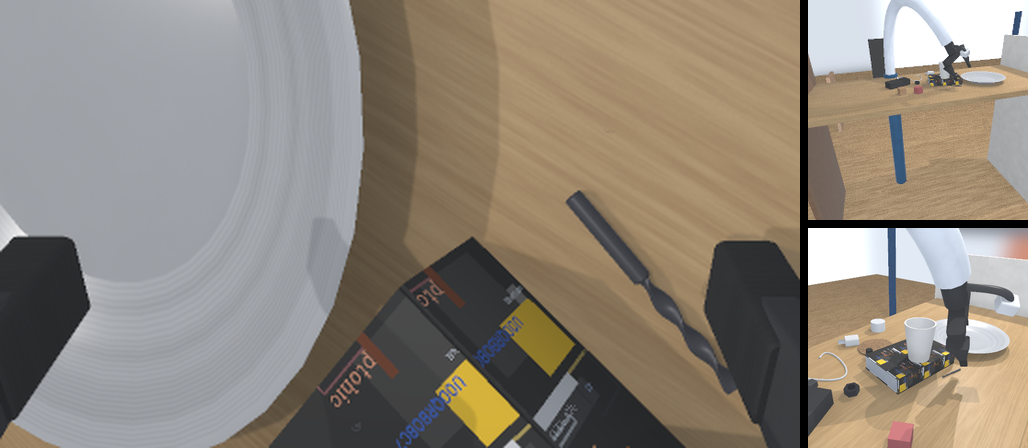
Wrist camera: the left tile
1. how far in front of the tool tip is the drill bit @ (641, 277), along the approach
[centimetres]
3.9 centimetres.
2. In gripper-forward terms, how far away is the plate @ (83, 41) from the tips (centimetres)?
12.7 centimetres.
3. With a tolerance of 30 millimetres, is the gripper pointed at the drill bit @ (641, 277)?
No.
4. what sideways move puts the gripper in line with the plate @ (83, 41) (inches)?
4.2 inches to the left.
